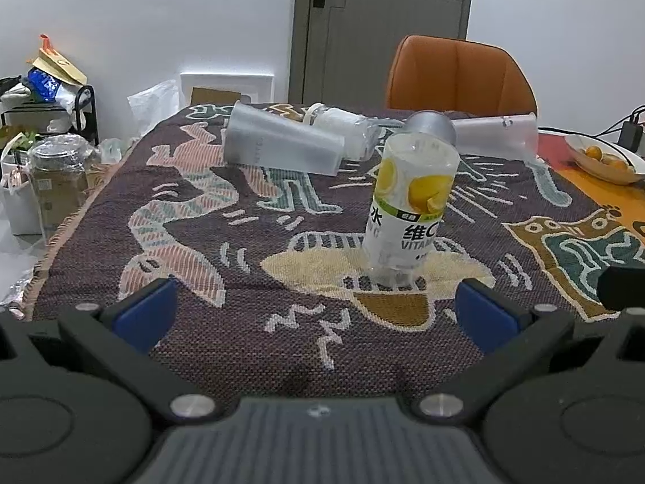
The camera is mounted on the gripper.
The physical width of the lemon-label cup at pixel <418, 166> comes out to 2.3 inches.
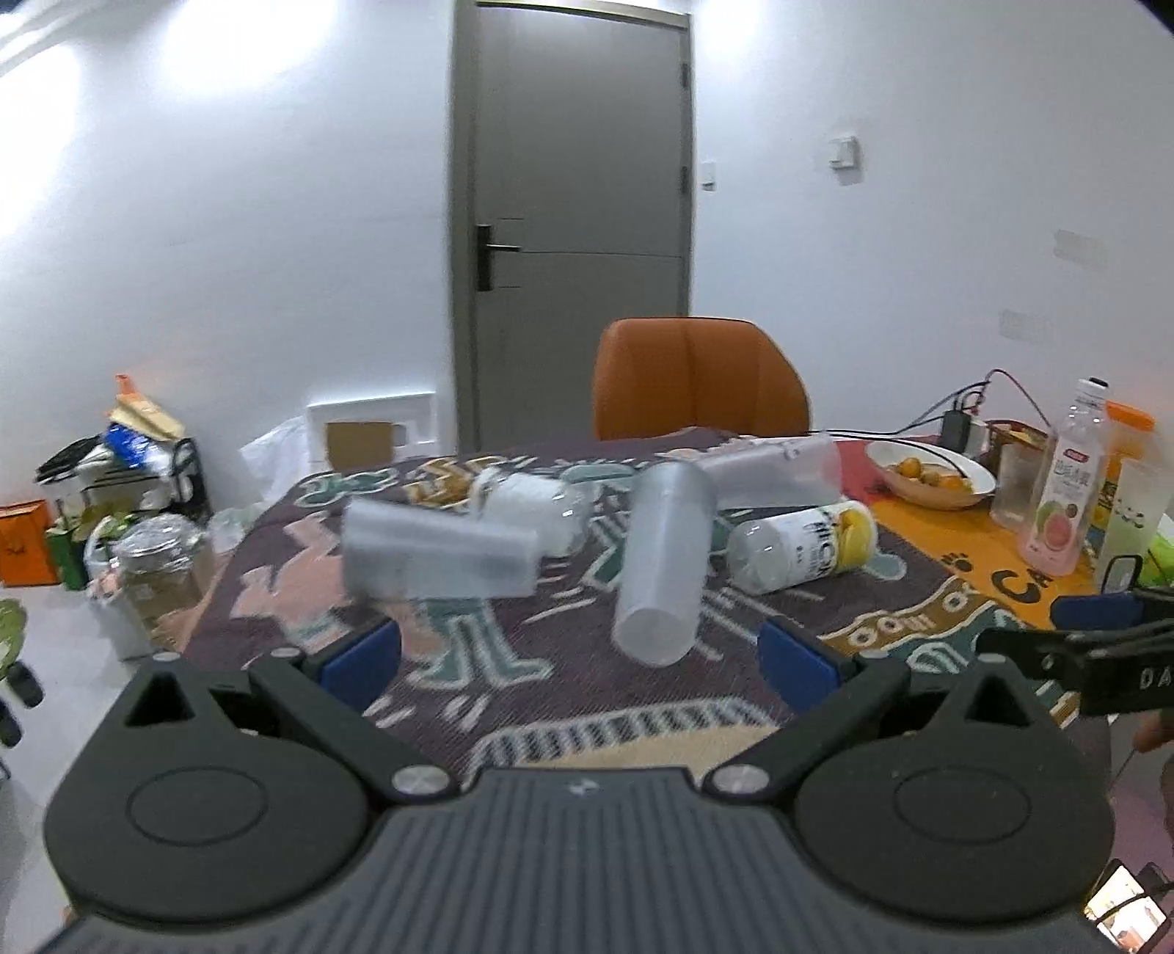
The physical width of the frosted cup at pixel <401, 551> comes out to 2.7 inches.
